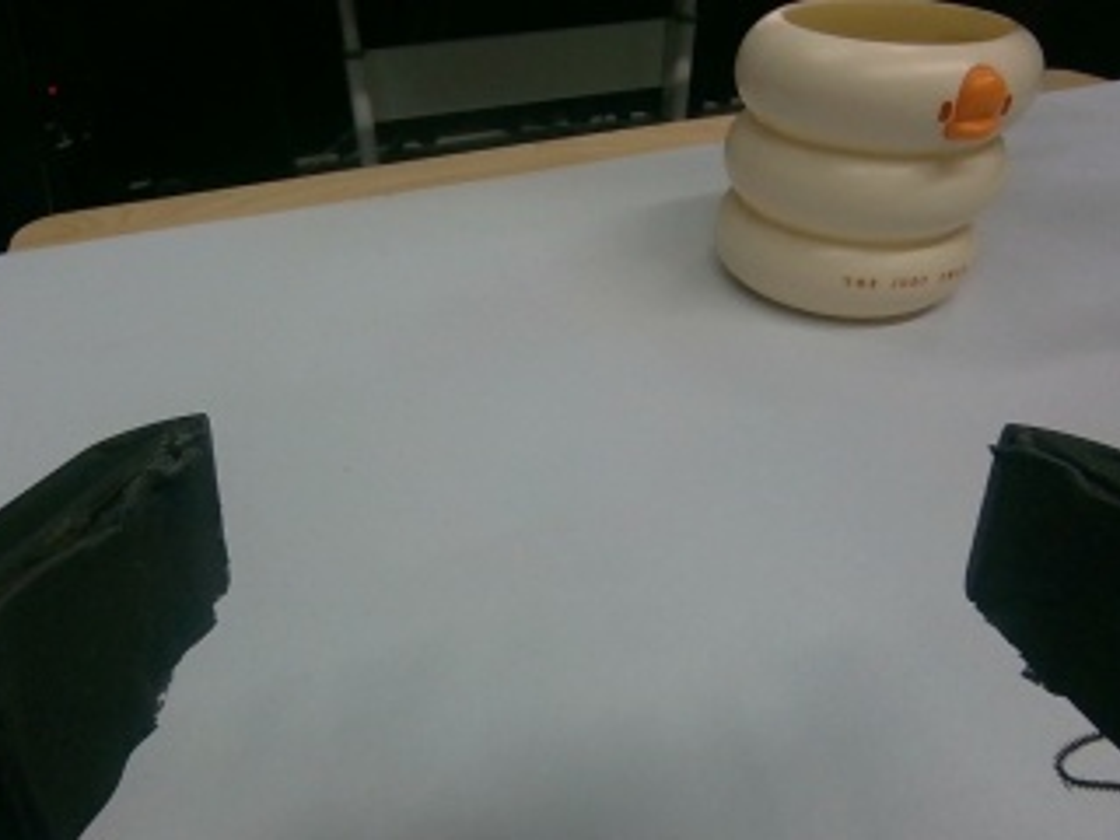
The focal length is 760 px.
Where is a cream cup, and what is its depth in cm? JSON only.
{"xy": [838, 194], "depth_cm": 26.2}
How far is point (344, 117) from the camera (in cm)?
163.6
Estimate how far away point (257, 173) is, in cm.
170.6
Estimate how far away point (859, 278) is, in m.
0.28
